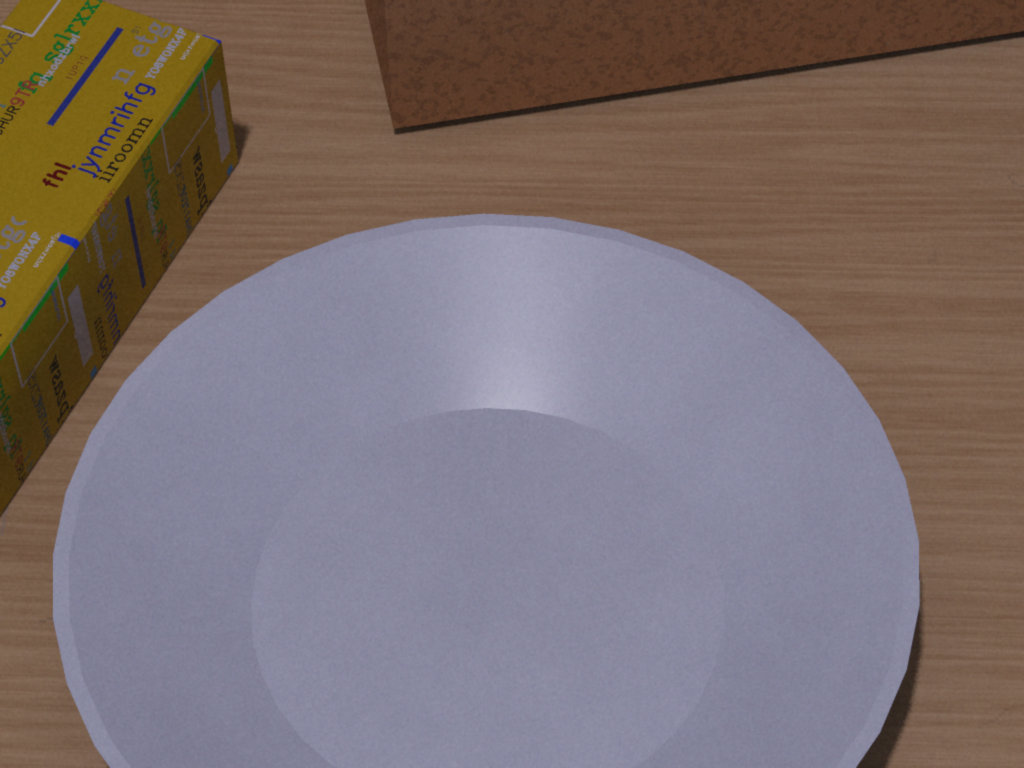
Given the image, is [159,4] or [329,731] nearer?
[329,731]

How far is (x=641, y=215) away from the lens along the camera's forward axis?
0.598 m

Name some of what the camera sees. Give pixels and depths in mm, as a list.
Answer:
- plate [487, 519]: 548 mm

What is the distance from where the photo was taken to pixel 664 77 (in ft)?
2.013

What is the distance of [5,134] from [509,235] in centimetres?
10.3

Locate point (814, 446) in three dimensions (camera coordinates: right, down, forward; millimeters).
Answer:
(58, 12, 542)

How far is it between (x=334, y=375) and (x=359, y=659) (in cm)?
6.3

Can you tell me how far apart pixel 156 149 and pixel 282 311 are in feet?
0.138

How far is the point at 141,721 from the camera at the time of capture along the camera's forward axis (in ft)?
1.662

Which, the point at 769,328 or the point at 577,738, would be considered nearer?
the point at 577,738

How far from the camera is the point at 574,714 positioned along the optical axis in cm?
52.3

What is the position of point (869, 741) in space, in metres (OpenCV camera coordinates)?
(0.063, 0.063, 0.497)

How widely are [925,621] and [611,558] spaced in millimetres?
61

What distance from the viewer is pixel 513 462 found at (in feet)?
1.825

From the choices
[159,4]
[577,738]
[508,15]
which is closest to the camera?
[577,738]

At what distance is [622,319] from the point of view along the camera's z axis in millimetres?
563

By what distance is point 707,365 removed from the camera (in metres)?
0.557

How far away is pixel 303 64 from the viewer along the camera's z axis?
62.5 centimetres
